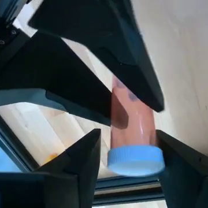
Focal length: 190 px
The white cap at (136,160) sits 3 centimetres from the gripper's fingertips.
